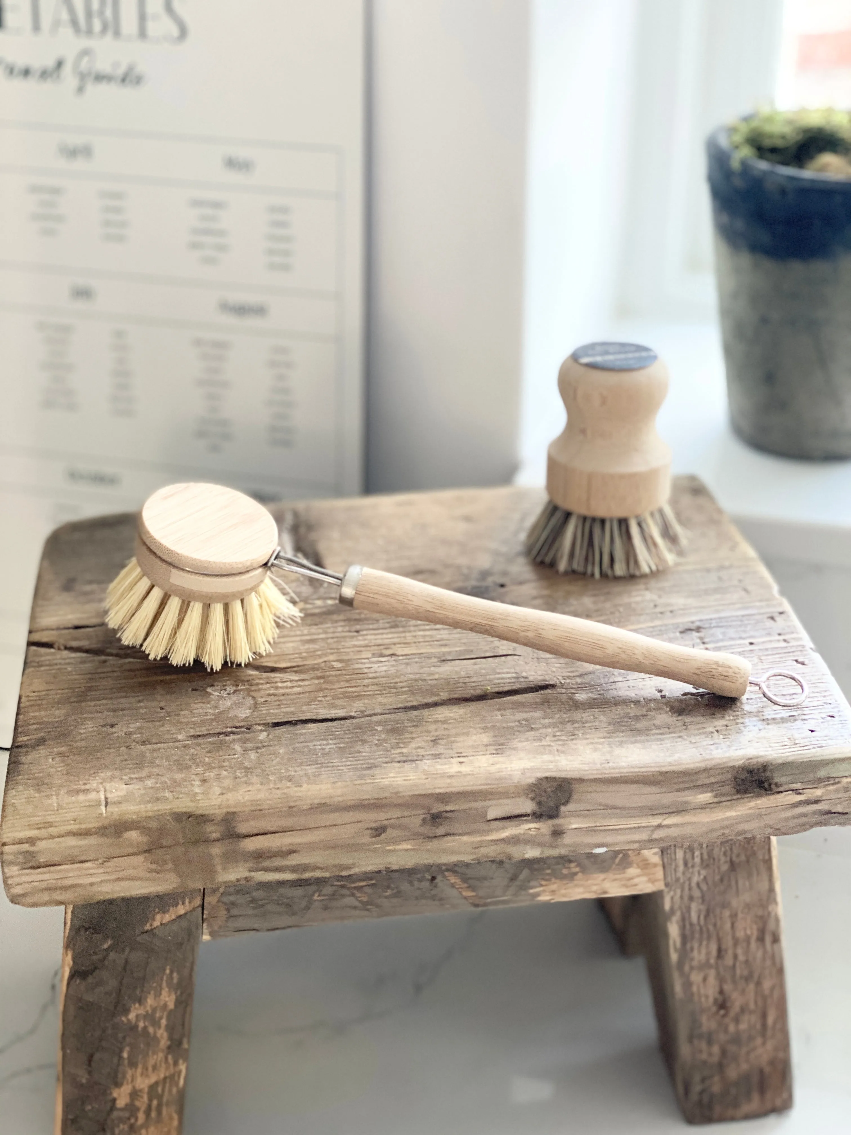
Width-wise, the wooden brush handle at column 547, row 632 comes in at 1.3cm.
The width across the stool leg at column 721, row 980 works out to 4.6cm.
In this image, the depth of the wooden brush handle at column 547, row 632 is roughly 59.3cm.
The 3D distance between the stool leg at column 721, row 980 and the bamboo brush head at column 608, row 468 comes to 18.6cm.
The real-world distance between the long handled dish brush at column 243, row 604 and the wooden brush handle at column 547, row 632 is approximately 10.4cm.
